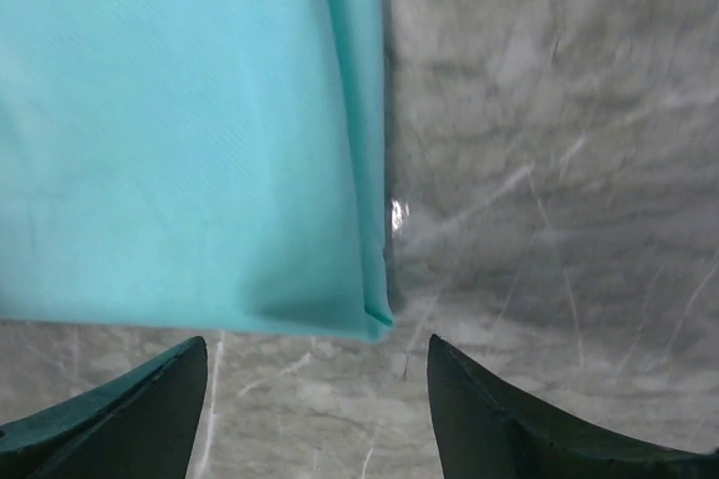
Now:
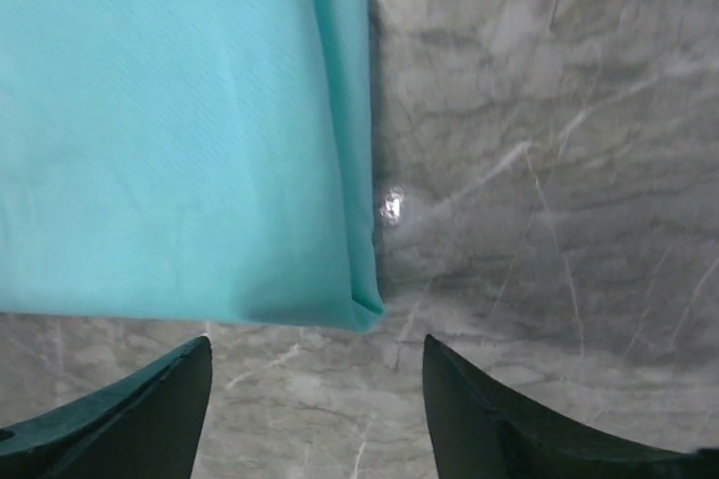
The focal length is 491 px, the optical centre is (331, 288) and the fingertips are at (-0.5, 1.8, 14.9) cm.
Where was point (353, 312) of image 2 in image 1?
[364, 322]
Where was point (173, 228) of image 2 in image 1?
[196, 242]
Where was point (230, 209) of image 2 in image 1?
[251, 225]
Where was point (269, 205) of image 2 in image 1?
[288, 222]
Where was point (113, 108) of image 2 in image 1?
[143, 130]
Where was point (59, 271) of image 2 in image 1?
[84, 282]
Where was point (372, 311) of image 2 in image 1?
[382, 322]
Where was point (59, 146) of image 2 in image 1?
[89, 164]
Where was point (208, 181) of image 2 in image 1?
[231, 199]
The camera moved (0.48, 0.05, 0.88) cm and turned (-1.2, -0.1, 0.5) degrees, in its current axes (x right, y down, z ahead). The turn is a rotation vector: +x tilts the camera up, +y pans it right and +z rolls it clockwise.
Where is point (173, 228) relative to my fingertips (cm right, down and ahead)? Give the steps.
Same point in image 1: (196, 242)
Lens distortion: small
With the camera's turn undone = (196, 242) rotated by (1.2, 0.1, -0.5) degrees = (196, 233)
Disparity in x = 196 - 173 = 23 px
Pixels from centre = 196 - 331 = -135 px
Depth = (focal length × move right - pixels from centre × move ahead) / disparity = (491 × 0.48 - (-135) × 0.88) / 23 = (235.68 - (-118.8)) / 23 = 354.48 / 23 = 15.4 cm
Right of the camera = (x - centre x) × depth / focal length = (173 - 331) × 15.4 / 491 = -5.0 cm
Down from the camera = (y - centre y) × depth / focal length = (228 - 288) × 15.4 / 491 = -1.9 cm
From the fingertips = (right, down, depth) - fingertips = (-5.0, -1.9, 15.4) - (-0.5, 1.8, 14.9) = (-4.5, -3.7, 0.5) cm
Between the fingers? no
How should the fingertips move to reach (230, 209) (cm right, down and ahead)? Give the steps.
Same point in image 1: (251, 225)
Lens distortion: small
With the camera's turn undone = (251, 225) rotated by (1.2, 0.1, -0.5) degrees = (251, 215)
Disparity in x = 251 - 230 = 21 px
Pixels from centre = 251 - 331 = -80 px
Depth = (focal length × move right - pixels from centre × move ahead) / disparity = (491 × 0.48 - (-80) × 0.88) / 21 = (235.68 - (-70.4)) / 21 = 306.08 / 21 = 14.6 cm
Right of the camera = (x - centre x) × depth / focal length = (230 - 331) × 14.6 / 491 = -3.0 cm
Down from the camera = (y - centre y) × depth / focal length = (209 - 288) × 14.6 / 491 = -2.3 cm
From the fingertips = (right, down, depth) - fingertips = (-3.0, -2.3, 14.6) - (-0.5, 1.8, 14.9) = (-2.5, -4.1, -0.3) cm
Between the fingers? no
